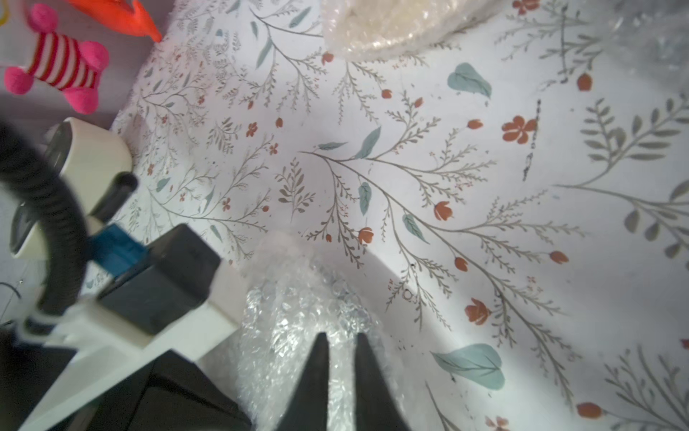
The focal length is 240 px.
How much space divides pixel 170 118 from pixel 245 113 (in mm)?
176

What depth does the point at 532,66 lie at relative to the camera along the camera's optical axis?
145 mm

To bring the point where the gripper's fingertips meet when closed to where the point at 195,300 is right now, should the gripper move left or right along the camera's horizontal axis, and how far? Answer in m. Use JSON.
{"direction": "left", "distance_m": 0.060}

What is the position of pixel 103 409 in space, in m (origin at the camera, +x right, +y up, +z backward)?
(-0.103, -0.080, -0.104)

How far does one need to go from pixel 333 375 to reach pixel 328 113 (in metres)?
0.19

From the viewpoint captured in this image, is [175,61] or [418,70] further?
[175,61]

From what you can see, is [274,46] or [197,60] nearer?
[274,46]

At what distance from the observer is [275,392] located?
15.0 centimetres

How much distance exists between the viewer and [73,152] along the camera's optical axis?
1.064 feet

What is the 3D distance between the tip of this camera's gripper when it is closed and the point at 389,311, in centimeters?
6.7

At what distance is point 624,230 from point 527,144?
0.187 feet

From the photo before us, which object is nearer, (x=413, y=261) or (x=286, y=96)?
(x=413, y=261)

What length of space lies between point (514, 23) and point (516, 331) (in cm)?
17.6

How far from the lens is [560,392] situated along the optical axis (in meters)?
0.11

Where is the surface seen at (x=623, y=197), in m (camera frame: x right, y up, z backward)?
(0.135, 0.006, -0.115)

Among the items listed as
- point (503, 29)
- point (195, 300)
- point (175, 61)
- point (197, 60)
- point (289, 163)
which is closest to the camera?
point (195, 300)

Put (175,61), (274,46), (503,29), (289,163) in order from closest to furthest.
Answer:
(503,29) → (289,163) → (274,46) → (175,61)

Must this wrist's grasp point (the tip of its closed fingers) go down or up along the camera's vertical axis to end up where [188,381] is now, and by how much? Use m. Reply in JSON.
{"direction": "down", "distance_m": 0.035}

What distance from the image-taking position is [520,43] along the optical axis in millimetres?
151

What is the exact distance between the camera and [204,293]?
0.10 m

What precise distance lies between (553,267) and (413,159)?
0.313 ft

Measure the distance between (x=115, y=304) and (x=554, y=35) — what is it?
10.06 inches

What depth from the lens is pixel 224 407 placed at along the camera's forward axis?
13.8cm

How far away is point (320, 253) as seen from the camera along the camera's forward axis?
18.8 cm

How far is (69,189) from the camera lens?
6.9 centimetres

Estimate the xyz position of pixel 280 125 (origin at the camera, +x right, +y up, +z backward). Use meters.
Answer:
(-0.062, 0.081, -0.242)

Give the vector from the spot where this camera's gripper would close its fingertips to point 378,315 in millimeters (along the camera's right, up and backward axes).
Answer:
(24, -13, -62)
